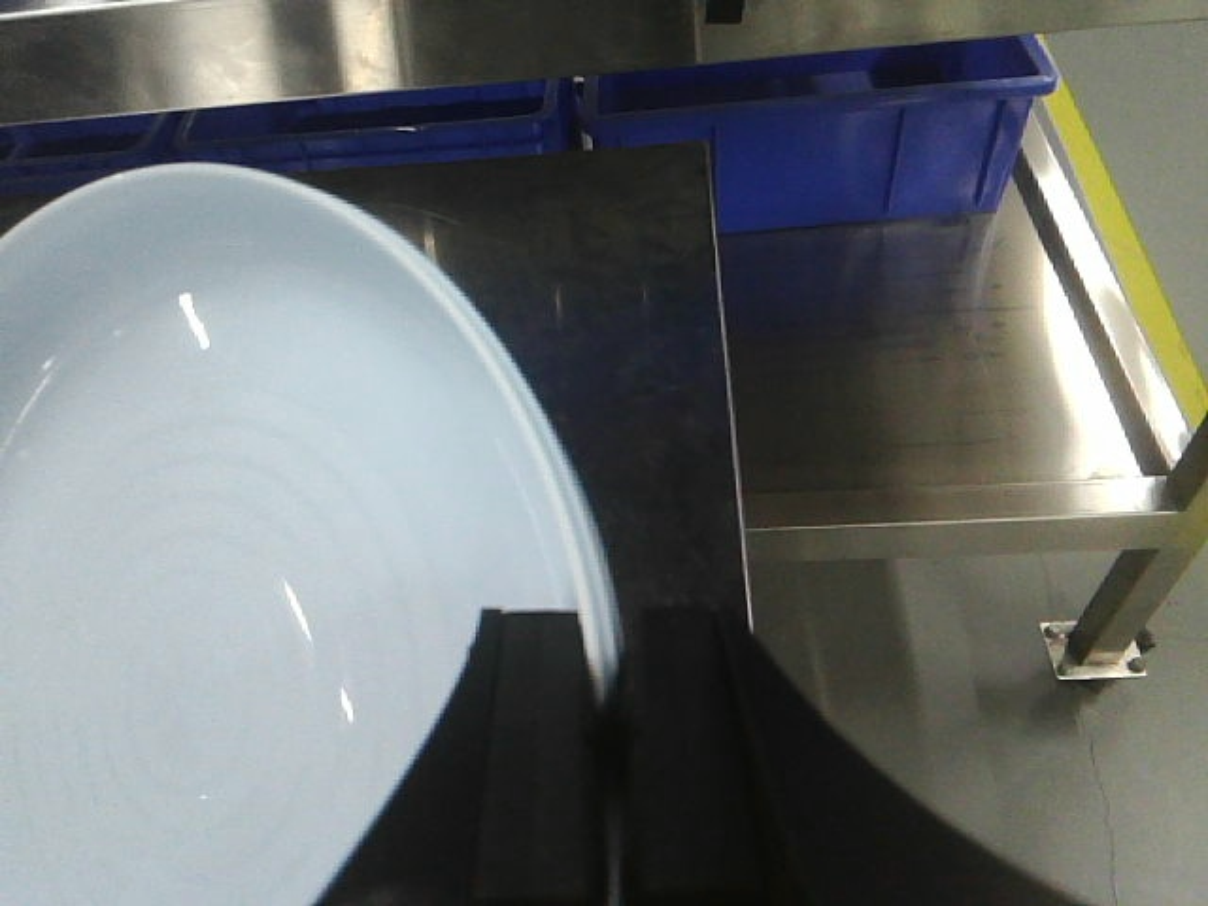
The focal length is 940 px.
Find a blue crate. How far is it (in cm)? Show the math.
Position in the image: (284, 140)
Opposite edges: (176, 146), (573, 114)
Span in pixels = sqrt((573 - 176)^2 + (146 - 114)^2) = 398 px
Real span ≈ 40.9 cm
Distance from the camera = focal length * real span / span in pixels = 940 * 40.9 / 398 = 96.6 cm
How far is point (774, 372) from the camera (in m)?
0.968
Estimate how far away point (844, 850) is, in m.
0.072
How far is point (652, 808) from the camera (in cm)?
8.2
